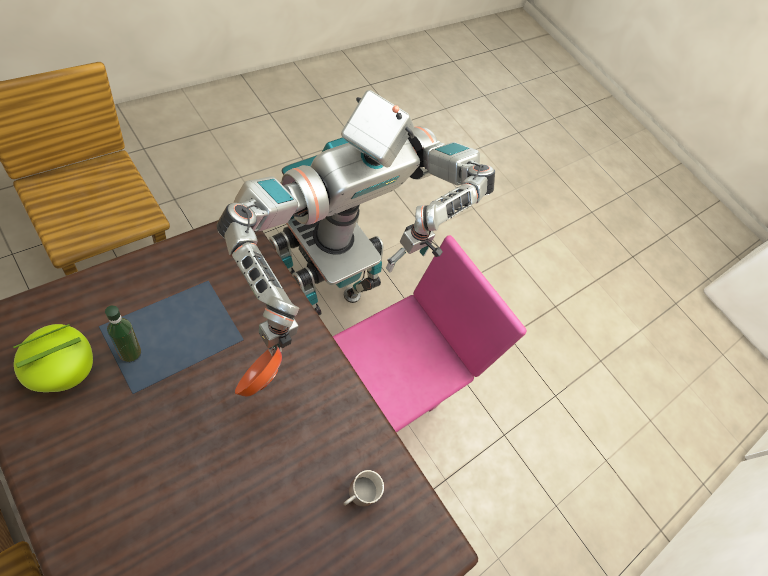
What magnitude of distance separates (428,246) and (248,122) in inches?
86.95

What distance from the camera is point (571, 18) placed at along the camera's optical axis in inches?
184.01

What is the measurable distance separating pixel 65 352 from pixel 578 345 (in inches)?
105.77

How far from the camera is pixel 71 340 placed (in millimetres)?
1646

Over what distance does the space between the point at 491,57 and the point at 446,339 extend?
3039mm

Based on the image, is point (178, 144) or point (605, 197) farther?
point (605, 197)

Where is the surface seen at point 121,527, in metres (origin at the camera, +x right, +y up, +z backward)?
(-0.770, -0.703, -1.555)

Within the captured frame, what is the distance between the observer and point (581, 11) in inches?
180.12

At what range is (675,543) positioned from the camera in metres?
2.62

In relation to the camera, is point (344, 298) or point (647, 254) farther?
point (647, 254)

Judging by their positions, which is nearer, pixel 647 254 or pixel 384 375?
pixel 384 375

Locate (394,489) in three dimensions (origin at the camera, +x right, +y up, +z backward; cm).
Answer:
(3.6, -68.1, -179.2)

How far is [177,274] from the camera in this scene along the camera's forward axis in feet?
6.53

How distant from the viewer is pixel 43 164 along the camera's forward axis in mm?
2354

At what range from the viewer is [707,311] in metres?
3.61

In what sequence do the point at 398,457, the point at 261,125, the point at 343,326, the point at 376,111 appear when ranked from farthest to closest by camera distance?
the point at 261,125, the point at 343,326, the point at 398,457, the point at 376,111

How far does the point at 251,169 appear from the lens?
3289 mm

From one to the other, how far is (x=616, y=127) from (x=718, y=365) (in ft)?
6.88

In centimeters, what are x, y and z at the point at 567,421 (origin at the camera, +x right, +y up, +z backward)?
(102.0, -74.2, -294.6)

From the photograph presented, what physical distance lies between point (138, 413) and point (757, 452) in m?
3.20

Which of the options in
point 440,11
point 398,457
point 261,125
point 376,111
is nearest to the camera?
point 376,111

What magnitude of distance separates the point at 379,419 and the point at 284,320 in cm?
66.7

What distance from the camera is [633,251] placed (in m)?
3.73
